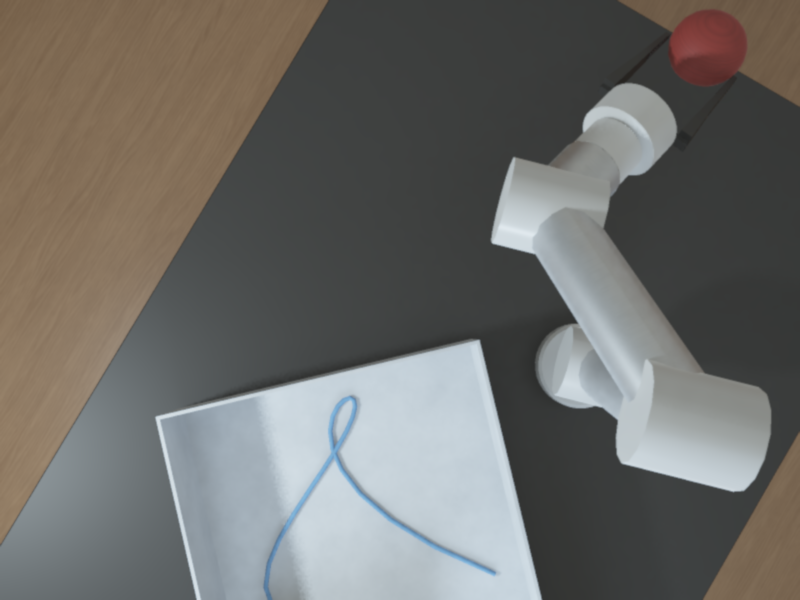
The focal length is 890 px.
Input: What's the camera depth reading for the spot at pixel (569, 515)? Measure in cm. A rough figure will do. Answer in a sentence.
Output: The depth of the spot at pixel (569, 515) is 119 cm.
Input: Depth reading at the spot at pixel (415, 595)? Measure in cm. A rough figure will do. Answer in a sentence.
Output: The depth of the spot at pixel (415, 595) is 118 cm.
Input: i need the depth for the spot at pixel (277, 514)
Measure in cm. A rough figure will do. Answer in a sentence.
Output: The distance between the lens and the spot at pixel (277, 514) is 118 cm.
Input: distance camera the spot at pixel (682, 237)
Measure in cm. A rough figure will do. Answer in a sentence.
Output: In this image, the depth of the spot at pixel (682, 237) is roughly 120 cm.
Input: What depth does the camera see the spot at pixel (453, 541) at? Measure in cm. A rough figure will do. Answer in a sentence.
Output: Looking through the camera, the spot at pixel (453, 541) is about 118 cm away.
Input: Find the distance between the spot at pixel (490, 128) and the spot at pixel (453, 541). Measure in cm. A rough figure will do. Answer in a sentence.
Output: The distance of the spot at pixel (490, 128) from the spot at pixel (453, 541) is about 55 cm.
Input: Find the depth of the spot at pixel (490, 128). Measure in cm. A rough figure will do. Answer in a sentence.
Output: The z-distance from the camera to the spot at pixel (490, 128) is 120 cm.
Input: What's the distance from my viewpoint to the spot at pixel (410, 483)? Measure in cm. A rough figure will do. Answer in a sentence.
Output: From where the picture was taken, the spot at pixel (410, 483) is about 118 cm away.
